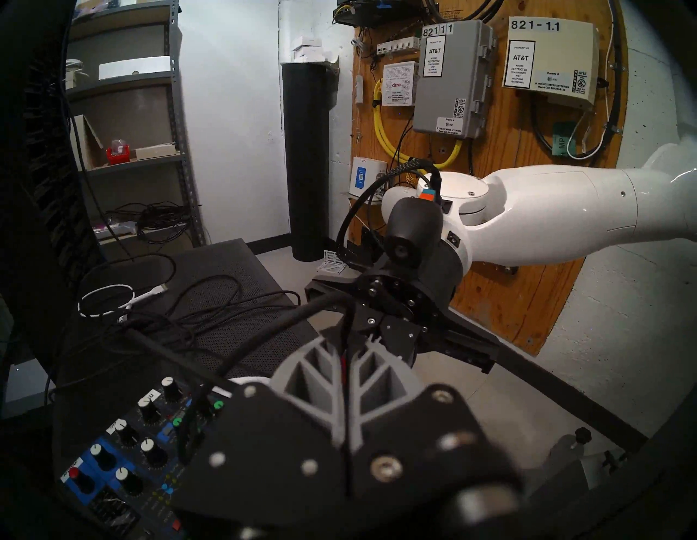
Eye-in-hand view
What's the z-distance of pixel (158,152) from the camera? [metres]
About 1.12 m.

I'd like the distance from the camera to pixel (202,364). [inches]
About 11 in.

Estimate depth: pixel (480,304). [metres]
About 1.10 m.

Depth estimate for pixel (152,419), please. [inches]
About 7 in.

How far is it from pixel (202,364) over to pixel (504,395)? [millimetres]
About 1114 mm.

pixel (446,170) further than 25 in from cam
Yes.

